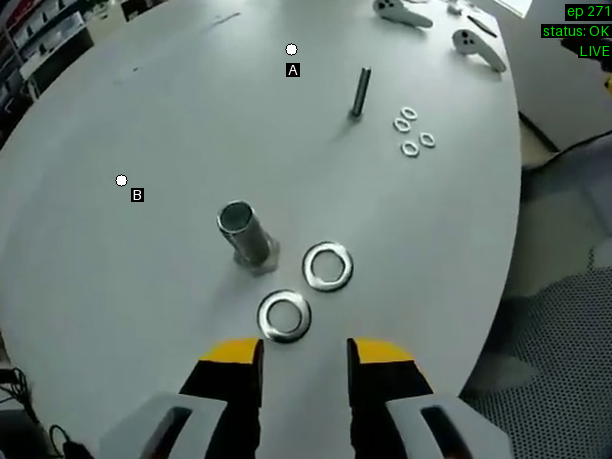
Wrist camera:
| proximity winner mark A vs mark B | Mark B |
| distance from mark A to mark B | 277 millimeters |
